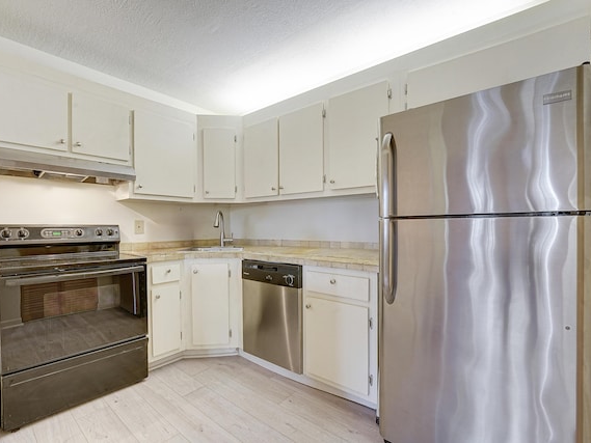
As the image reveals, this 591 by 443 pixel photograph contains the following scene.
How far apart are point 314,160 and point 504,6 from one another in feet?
4.70

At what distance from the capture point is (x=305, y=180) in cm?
230

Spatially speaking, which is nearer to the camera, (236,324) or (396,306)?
(396,306)

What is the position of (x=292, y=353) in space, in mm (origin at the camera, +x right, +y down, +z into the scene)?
(-17, 887, 2000)

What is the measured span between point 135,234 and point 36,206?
66 cm

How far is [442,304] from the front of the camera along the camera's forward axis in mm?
1193

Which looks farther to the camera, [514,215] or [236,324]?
[236,324]

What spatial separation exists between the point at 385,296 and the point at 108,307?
1.74m

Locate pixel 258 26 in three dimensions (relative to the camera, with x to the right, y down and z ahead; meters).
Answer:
(-0.22, -1.18, 1.80)

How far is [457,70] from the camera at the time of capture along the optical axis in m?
1.60

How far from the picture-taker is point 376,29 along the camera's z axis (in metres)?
1.86

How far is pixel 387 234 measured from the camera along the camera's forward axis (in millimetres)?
1321

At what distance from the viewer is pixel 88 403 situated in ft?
6.01

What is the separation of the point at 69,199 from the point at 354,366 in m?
2.27

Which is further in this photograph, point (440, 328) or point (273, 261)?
point (273, 261)

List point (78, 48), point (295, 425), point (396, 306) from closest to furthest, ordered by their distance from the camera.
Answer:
point (396, 306)
point (295, 425)
point (78, 48)

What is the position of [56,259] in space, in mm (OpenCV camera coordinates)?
(-1527, 247, 1944)

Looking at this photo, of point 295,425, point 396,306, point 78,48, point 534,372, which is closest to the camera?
point 534,372

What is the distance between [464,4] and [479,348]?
1.82 m

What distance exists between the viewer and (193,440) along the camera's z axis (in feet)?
4.98

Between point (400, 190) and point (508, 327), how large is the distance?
2.13 ft

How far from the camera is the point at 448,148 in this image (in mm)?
1177

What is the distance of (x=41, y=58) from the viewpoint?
2109 millimetres
